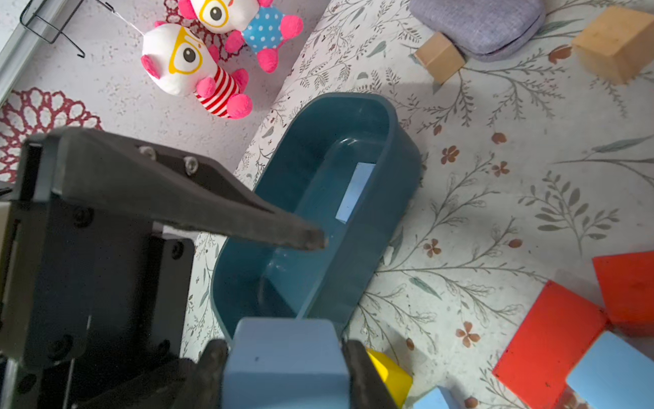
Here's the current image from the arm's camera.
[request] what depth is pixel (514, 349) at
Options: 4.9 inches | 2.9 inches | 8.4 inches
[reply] 8.4 inches
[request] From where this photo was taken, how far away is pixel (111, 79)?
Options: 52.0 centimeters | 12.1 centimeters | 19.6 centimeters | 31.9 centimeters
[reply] 52.0 centimeters
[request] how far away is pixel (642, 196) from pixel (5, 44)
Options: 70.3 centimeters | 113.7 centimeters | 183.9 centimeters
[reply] 70.3 centimeters
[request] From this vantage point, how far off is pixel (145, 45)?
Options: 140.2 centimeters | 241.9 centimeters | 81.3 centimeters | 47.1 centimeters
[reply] 47.1 centimeters
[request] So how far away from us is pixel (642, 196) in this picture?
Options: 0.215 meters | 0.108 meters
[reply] 0.215 meters
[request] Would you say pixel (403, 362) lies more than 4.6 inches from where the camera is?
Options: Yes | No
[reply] Yes
